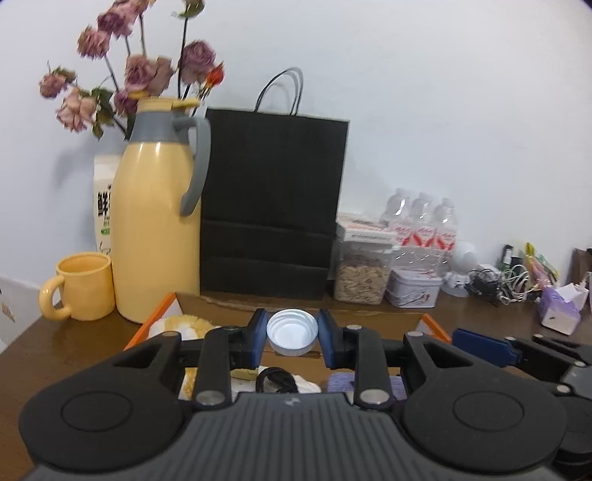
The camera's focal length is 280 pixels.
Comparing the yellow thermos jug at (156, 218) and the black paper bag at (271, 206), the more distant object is the black paper bag.
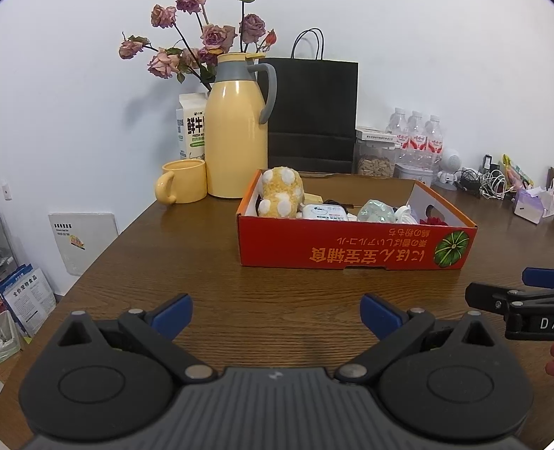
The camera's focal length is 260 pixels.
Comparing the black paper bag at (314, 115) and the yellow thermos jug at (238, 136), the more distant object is the black paper bag.
